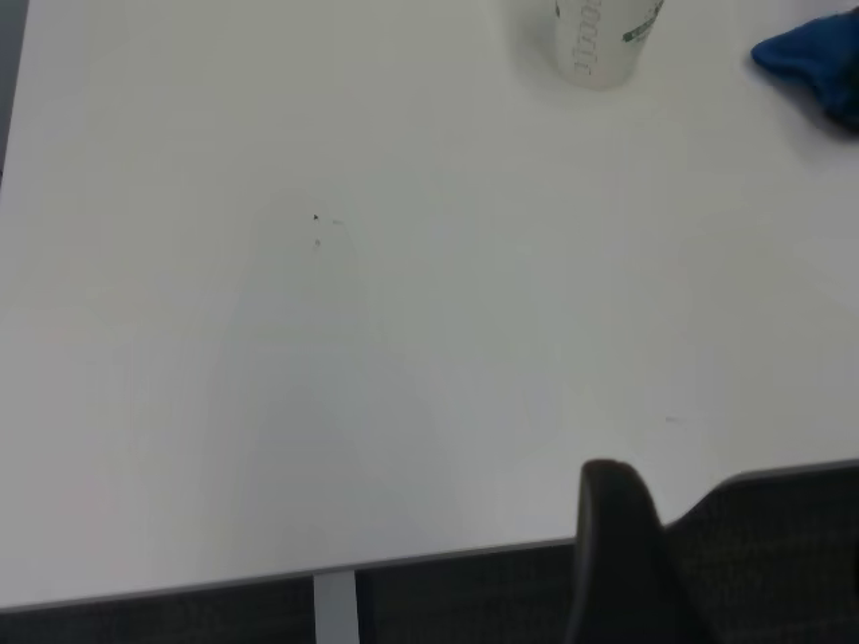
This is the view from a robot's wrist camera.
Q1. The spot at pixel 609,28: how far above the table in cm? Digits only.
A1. 5.9

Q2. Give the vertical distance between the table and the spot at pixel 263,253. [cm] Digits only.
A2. 0.0

